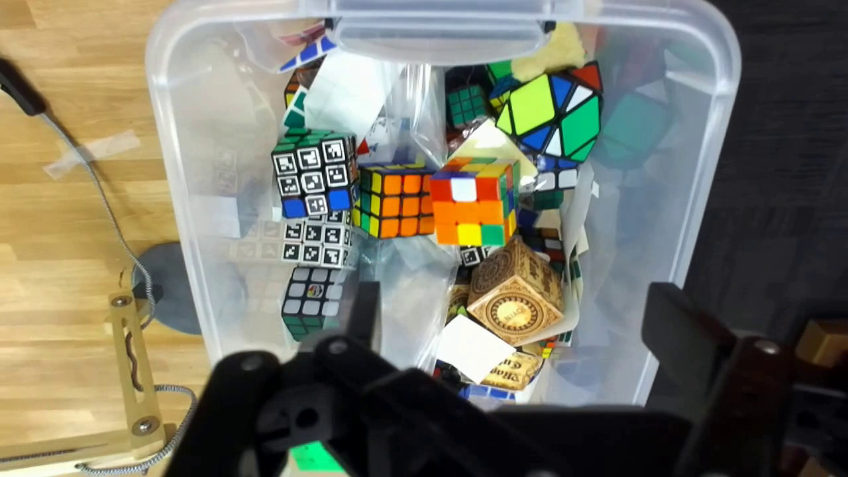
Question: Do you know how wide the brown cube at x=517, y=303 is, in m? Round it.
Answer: 0.08 m

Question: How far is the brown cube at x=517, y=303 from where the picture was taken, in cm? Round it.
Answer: 40 cm

